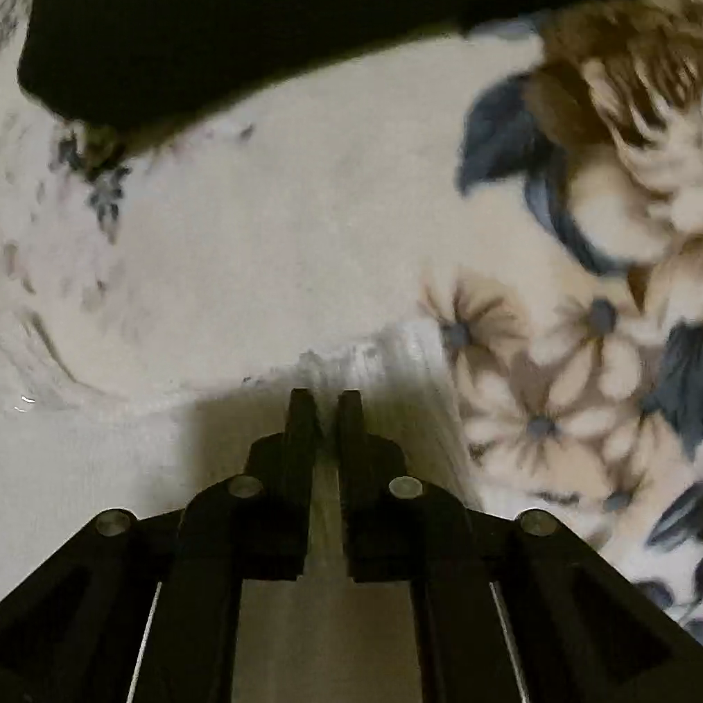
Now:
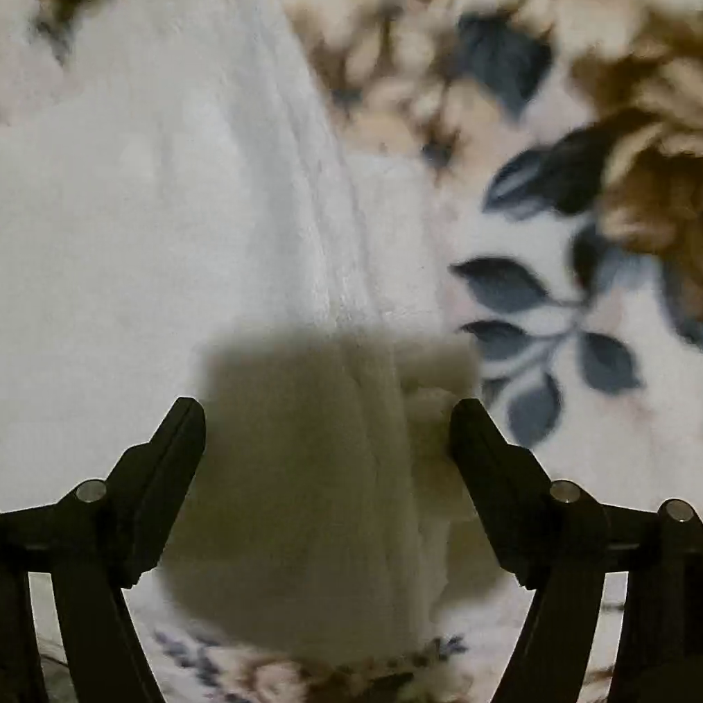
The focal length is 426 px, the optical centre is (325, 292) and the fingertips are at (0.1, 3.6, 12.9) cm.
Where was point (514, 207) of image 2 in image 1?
[667, 540]
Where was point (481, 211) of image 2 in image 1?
[642, 547]
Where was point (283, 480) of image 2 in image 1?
out of view
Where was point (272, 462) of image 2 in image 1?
out of view
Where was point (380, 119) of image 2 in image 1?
[573, 458]
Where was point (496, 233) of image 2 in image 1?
[649, 563]
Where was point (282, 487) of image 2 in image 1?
out of view
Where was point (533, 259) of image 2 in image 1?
[670, 579]
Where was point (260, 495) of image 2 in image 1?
out of view
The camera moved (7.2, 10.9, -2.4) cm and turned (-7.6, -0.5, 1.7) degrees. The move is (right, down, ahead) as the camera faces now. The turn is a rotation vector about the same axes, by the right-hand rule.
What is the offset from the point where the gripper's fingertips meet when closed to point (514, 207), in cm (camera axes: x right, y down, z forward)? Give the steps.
In image 1: (667, 540)
Lens distortion: too large to triangulate
Estimated depth ≈ 13.8 cm
Right of the camera ≈ 6.7 cm
Down from the camera ≈ -3.0 cm
From the fingertips = (right, down, depth) - fingertips = (6.7, -3.0, 13.8) - (0.1, 3.6, 12.9) = (6.6, -6.6, 0.9) cm
Is that point where the fingertips would close? no
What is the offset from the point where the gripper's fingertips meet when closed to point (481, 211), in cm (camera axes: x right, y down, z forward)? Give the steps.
In image 1: (642, 547)
Lens distortion: too large to triangulate
Estimated depth ≈ 14.2 cm
Right of the camera ≈ 5.5 cm
Down from the camera ≈ -2.9 cm
From the fingertips = (right, down, depth) - fingertips = (5.5, -2.9, 14.2) - (0.1, 3.6, 12.9) = (5.4, -6.5, 1.3) cm
Is that point where the fingertips would close? no
